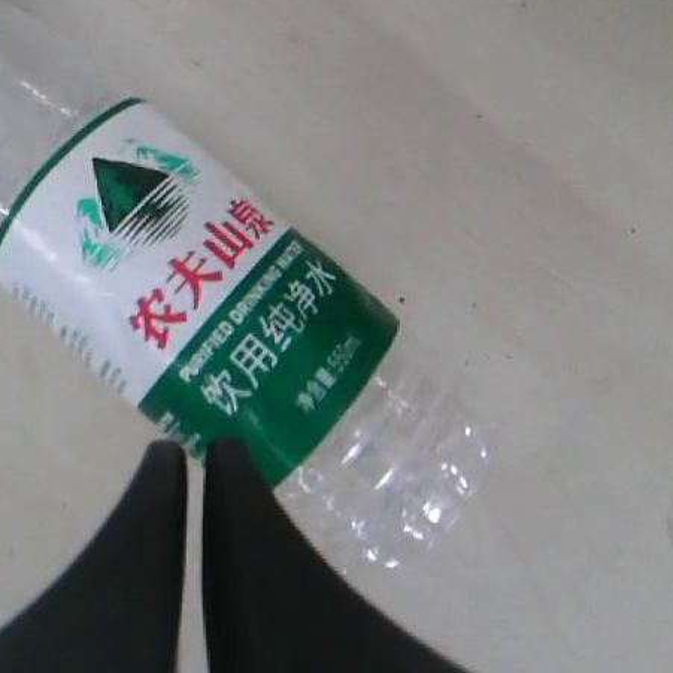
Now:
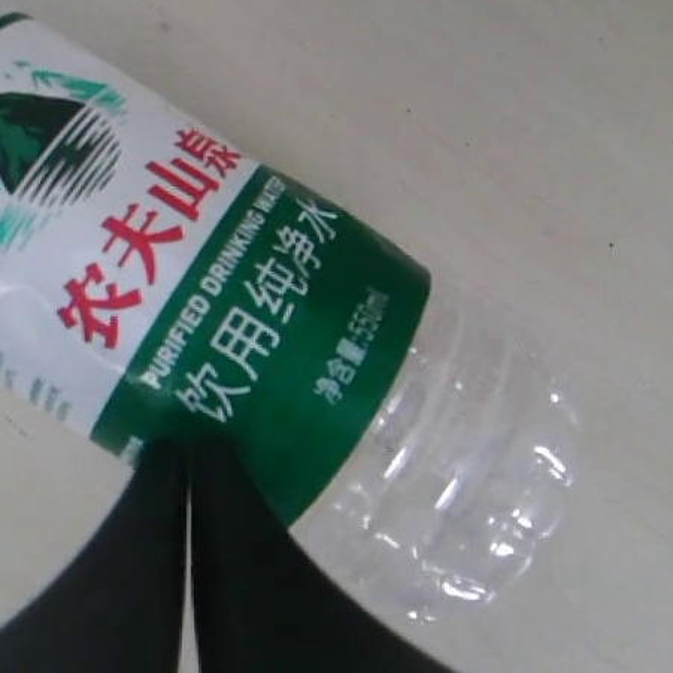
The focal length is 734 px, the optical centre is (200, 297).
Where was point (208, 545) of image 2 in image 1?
on the gripper
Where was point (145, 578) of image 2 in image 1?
on the gripper
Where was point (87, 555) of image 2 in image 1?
on the gripper
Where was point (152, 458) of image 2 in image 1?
on the gripper
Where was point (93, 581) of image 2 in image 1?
on the gripper
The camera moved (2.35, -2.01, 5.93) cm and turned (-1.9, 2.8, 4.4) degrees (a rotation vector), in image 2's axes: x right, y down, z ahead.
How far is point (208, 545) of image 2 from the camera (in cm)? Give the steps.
In image 1: it moves with the camera, so can't triangulate
Depth ≈ 9.1 cm
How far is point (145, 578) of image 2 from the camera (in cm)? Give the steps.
In image 1: it moves with the camera, so can't triangulate
Depth ≈ 7.7 cm
